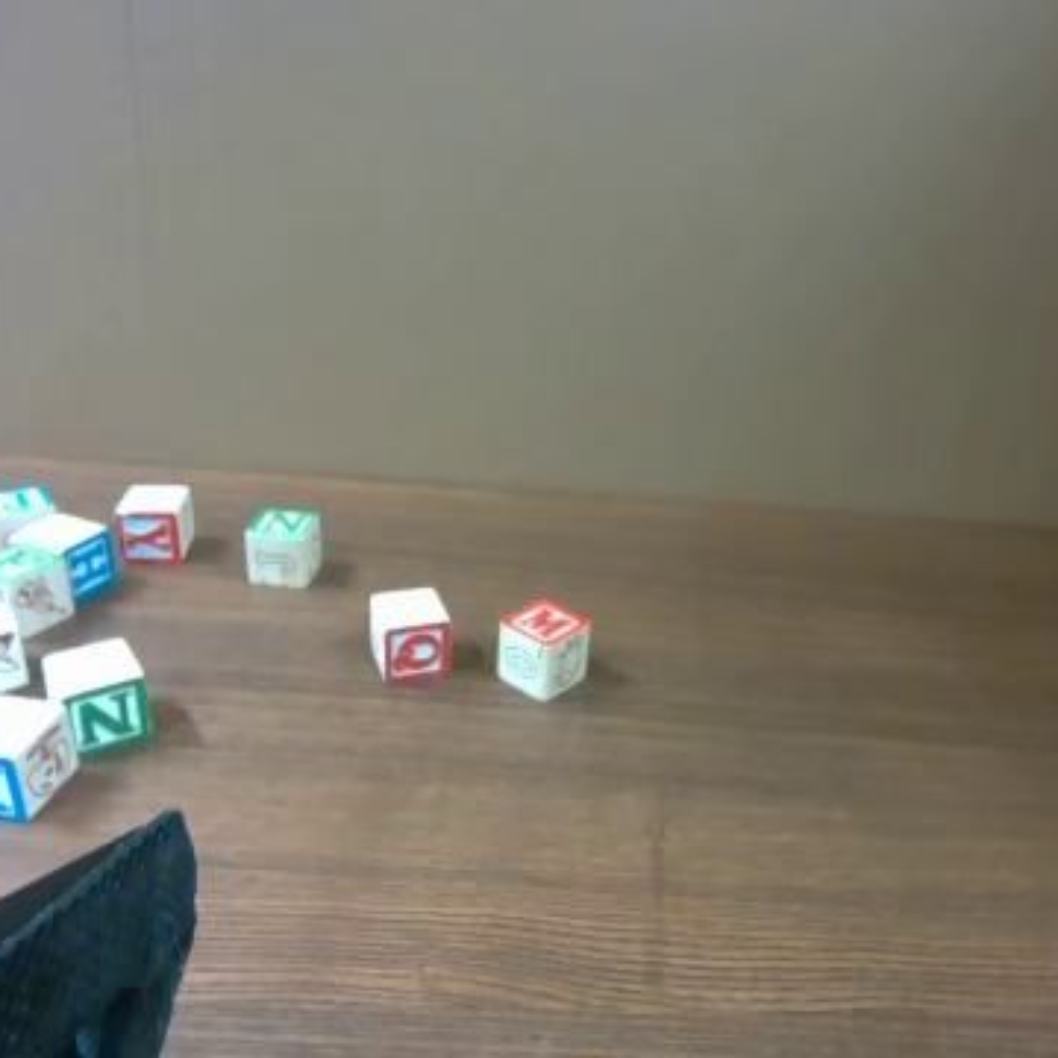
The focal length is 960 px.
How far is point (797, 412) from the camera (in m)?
0.627
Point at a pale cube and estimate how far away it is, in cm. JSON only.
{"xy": [7, 747], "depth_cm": 32.0}
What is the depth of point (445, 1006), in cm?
28.4
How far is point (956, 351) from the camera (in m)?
0.616
